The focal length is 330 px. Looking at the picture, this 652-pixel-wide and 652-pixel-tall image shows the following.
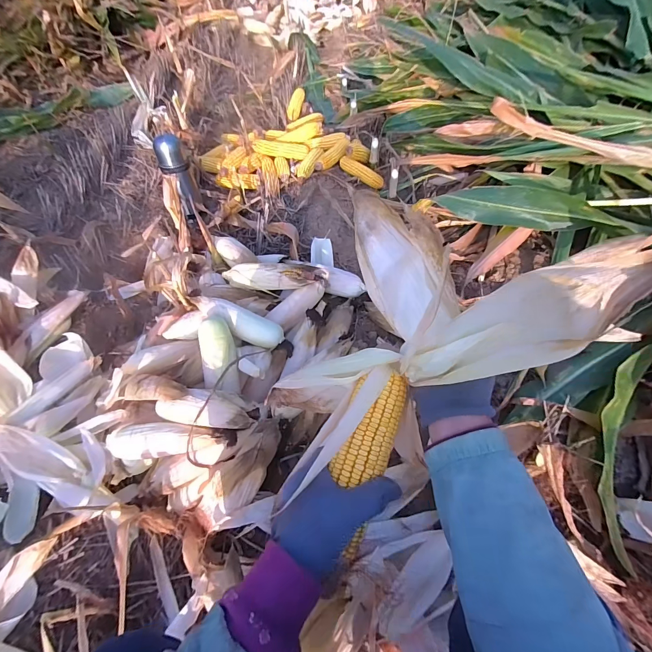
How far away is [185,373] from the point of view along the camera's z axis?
0.703 meters

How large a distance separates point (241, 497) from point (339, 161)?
1226 mm

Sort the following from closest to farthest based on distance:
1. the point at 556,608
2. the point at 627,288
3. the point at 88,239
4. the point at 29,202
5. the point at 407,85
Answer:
the point at 627,288 → the point at 556,608 → the point at 88,239 → the point at 29,202 → the point at 407,85

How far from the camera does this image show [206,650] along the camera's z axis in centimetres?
22.3

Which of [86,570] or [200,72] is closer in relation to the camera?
[86,570]

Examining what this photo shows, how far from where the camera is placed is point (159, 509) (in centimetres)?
63.5

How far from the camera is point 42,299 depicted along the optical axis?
0.902 m

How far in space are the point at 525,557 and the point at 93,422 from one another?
2.581 ft

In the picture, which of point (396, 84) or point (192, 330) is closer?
point (192, 330)

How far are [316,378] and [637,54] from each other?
1.496m

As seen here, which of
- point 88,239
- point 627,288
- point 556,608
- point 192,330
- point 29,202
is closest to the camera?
point 627,288

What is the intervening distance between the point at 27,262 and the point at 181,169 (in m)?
0.520

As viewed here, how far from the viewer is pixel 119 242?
1.133m

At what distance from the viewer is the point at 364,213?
0.279m

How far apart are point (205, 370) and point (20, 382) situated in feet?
1.536

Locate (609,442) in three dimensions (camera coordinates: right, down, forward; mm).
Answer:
(566, 232, 661)

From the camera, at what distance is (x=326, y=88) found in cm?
186.9

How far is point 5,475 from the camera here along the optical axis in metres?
0.682

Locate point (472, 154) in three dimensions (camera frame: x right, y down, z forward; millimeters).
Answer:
(498, -583, 1126)

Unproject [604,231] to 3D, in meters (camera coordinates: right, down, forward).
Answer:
(0.777, -0.264, 0.923)

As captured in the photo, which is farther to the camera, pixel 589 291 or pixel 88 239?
pixel 88 239

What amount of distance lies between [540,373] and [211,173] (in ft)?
4.297

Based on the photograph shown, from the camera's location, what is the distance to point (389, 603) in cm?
51.9
